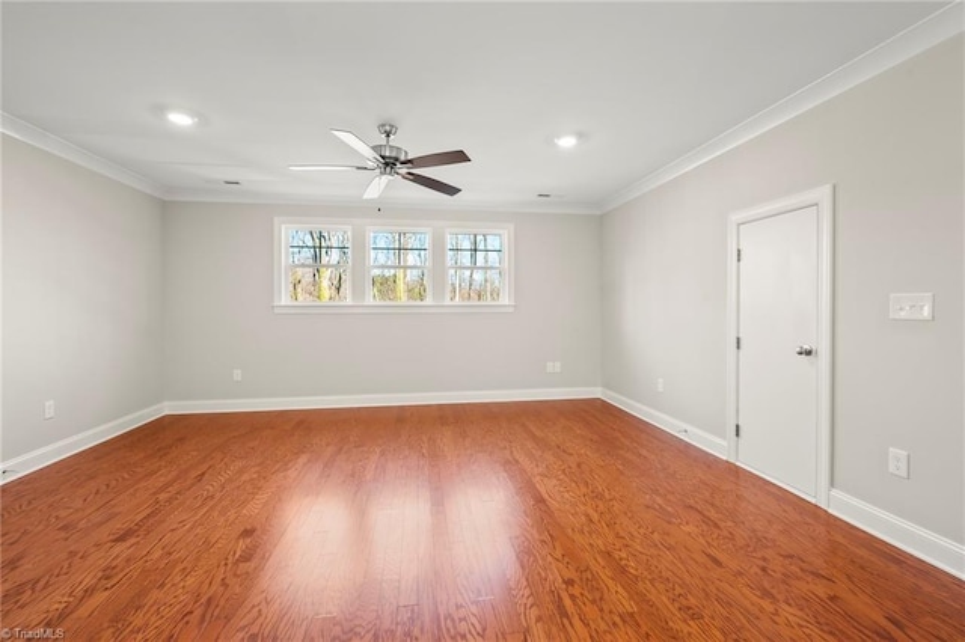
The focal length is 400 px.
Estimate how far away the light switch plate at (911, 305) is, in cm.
203.5
